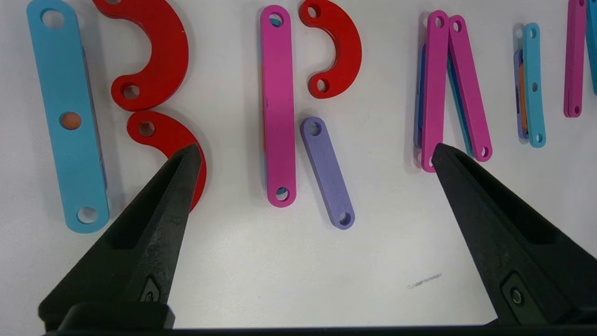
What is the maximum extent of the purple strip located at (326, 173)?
close to 8.8cm
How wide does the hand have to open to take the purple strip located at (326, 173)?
Something like 2.0cm.
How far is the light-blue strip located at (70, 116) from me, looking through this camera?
15.7cm, roughly.
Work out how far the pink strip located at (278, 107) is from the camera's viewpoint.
Approximately 19.7cm.
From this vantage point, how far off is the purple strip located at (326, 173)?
21.8cm or so.
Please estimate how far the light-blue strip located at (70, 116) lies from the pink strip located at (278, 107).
Looks like 11.5cm.
